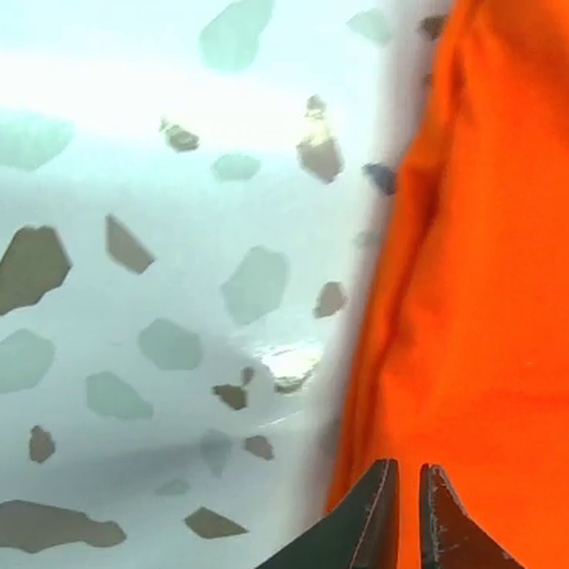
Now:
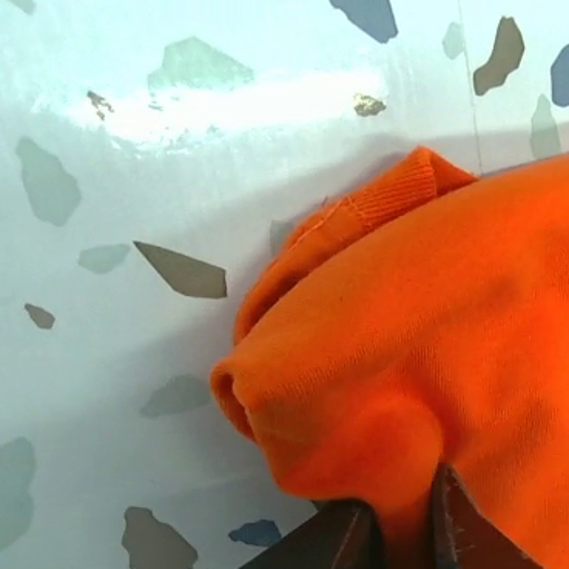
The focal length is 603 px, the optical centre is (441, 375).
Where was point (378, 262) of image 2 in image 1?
out of view
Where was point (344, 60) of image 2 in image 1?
out of view
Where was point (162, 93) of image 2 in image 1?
out of view
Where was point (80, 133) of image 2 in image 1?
out of view
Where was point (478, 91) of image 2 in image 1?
out of view
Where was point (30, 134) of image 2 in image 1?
out of view
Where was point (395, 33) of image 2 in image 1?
out of view
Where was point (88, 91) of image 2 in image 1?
out of view
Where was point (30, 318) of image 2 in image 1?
out of view
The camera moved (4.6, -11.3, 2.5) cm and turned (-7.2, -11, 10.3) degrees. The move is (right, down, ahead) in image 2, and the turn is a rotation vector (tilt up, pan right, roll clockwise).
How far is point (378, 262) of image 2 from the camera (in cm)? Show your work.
In image 1: out of view, so can't triangulate
Estimated depth ≈ 11.8 cm
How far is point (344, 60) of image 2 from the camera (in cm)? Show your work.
In image 1: out of view, so can't triangulate
Estimated depth ≈ 12.2 cm
